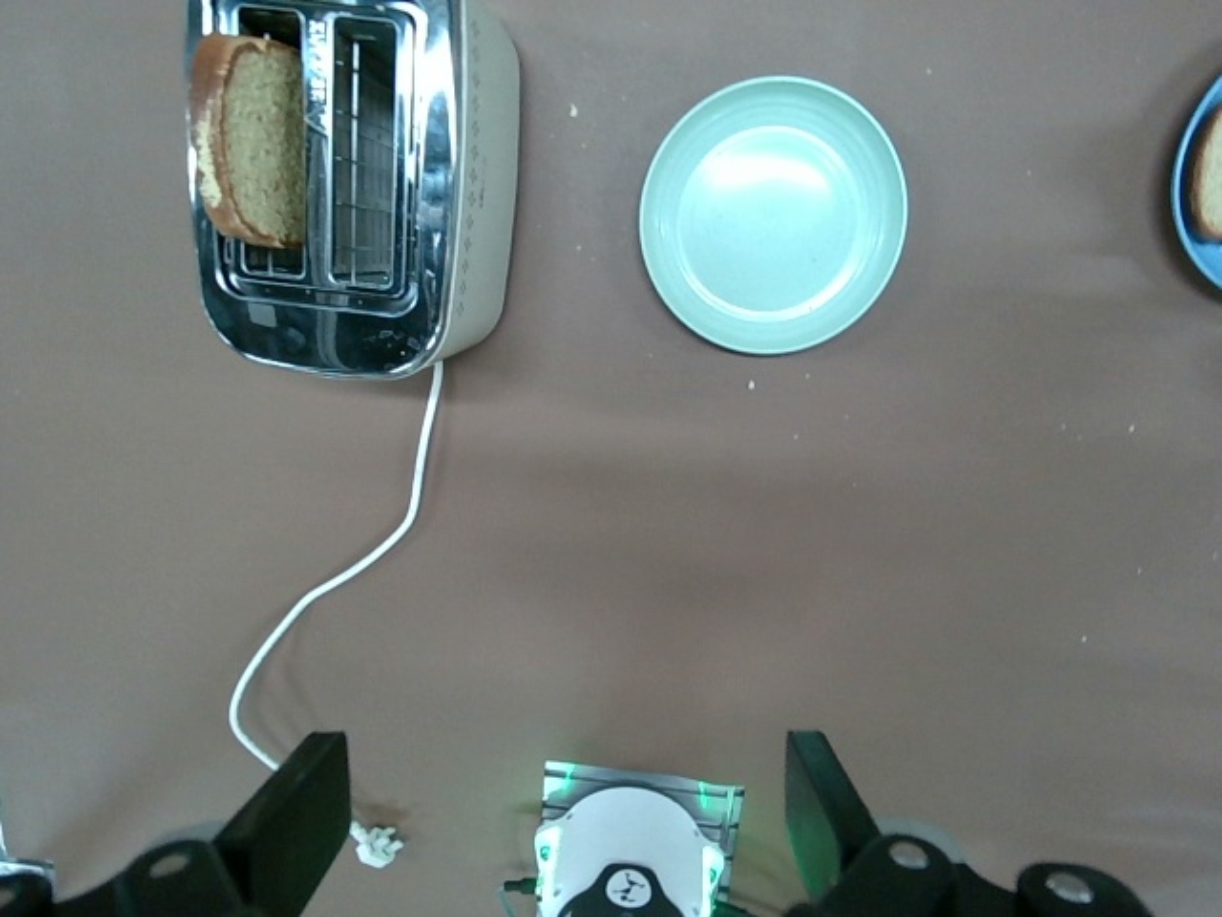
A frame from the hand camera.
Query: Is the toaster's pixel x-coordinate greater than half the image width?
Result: no
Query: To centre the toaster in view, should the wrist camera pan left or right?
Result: left
